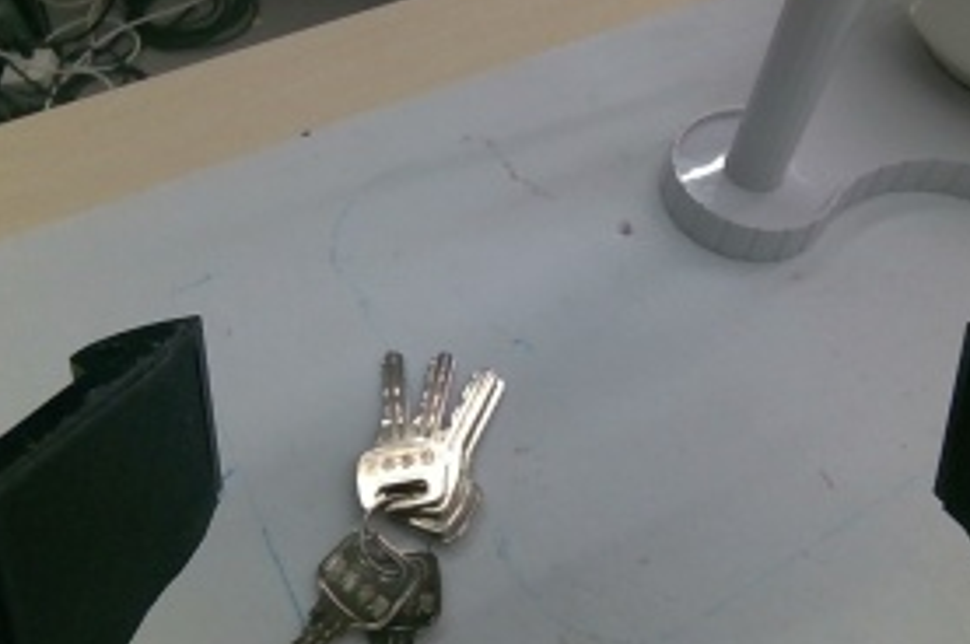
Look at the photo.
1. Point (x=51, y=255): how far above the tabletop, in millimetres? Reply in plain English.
Point (x=51, y=255) is 0 mm above the tabletop.
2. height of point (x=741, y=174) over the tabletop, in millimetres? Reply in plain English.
Measured up from the tabletop, point (x=741, y=174) is at 18 mm.
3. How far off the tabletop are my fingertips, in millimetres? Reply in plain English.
The tool tip's height over the tabletop is 105 mm.
